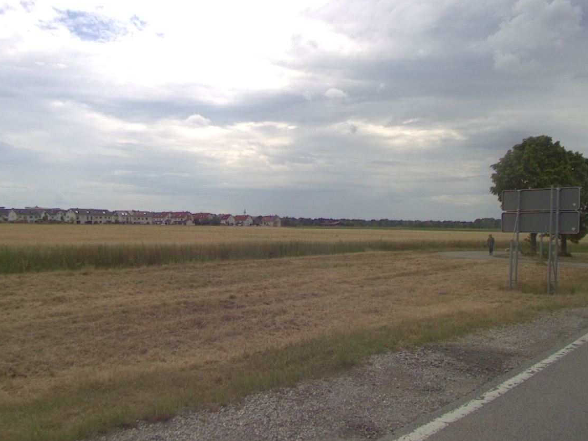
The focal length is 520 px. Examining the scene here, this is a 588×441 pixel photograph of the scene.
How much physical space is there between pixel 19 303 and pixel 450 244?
45672 mm

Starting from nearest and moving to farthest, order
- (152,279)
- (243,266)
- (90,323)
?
(90,323)
(152,279)
(243,266)

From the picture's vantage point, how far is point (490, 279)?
58.5 feet

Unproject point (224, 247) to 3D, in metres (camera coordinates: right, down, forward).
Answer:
(-3.55, 1.35, 26.03)

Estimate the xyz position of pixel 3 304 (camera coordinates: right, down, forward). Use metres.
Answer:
(-6.01, 1.67, 10.24)

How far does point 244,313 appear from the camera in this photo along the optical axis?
9484 mm

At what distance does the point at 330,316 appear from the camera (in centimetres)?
963

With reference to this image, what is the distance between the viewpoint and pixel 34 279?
13747 millimetres

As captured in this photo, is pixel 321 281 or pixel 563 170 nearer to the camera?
pixel 321 281

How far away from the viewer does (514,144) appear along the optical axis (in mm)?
39790

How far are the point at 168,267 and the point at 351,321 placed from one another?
11622 millimetres

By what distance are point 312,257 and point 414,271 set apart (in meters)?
7.33

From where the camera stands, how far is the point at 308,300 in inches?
465

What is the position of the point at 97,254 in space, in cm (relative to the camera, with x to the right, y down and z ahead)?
(-777, 129, 1994)

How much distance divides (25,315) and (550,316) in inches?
376

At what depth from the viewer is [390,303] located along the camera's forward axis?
11839 mm

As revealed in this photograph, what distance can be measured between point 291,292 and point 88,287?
5200 mm

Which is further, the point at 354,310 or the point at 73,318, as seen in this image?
the point at 354,310

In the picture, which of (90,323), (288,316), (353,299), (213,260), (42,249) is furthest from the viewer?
(213,260)

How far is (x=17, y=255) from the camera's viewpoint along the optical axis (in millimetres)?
16944

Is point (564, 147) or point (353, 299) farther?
point (564, 147)

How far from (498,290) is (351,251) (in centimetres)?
1894

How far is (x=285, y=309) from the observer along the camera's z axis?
33.6 feet
